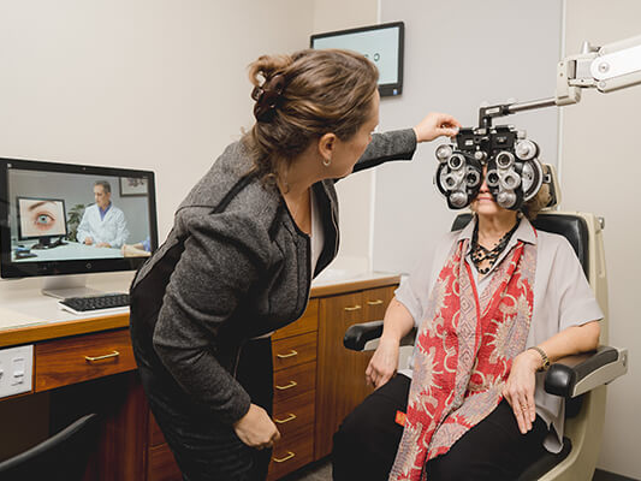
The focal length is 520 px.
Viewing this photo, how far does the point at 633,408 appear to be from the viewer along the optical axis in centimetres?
204

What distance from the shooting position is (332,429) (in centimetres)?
223

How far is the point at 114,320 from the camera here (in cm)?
143

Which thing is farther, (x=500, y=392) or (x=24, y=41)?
(x=24, y=41)

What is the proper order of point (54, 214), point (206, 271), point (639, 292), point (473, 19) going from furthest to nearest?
point (473, 19), point (639, 292), point (54, 214), point (206, 271)

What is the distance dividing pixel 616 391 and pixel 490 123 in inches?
51.6

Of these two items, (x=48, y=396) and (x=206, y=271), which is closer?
(x=206, y=271)

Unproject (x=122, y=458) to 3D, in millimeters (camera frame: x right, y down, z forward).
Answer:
(-608, 669, 1614)

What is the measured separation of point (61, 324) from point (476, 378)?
1104mm

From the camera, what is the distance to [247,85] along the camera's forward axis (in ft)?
8.63

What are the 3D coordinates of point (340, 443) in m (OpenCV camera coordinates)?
(0.06, 0.55, 1.42)

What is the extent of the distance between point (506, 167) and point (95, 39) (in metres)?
1.57

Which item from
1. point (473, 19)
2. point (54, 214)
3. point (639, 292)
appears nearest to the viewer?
point (54, 214)

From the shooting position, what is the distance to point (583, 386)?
1.23 meters

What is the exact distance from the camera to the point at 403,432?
55.2 inches

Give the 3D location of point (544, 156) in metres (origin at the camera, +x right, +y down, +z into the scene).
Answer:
(0.96, -0.36, 2.23)

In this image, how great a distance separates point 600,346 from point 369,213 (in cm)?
155

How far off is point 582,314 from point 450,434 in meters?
0.47

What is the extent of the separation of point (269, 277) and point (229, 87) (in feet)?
6.18

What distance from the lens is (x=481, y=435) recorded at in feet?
4.15

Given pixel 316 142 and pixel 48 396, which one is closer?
pixel 316 142

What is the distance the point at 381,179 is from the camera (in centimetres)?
275

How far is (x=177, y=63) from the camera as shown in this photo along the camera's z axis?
7.49 feet
